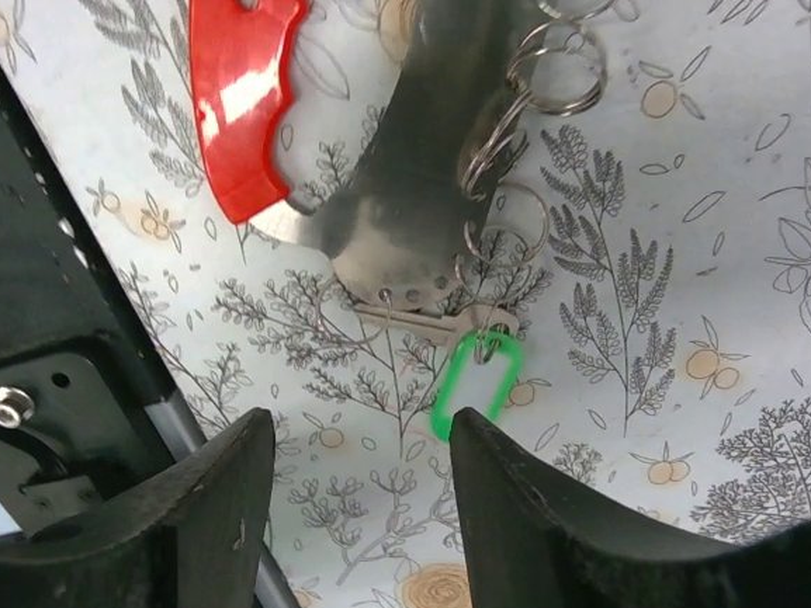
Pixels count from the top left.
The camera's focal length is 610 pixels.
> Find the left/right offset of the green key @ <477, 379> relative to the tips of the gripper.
3.9 cm to the right
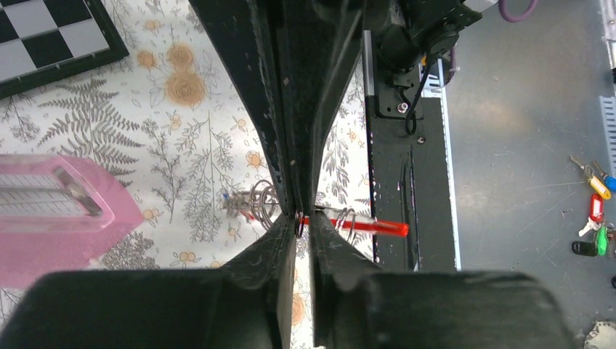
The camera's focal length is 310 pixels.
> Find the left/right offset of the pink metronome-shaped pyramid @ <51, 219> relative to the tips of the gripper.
18.3 cm to the left
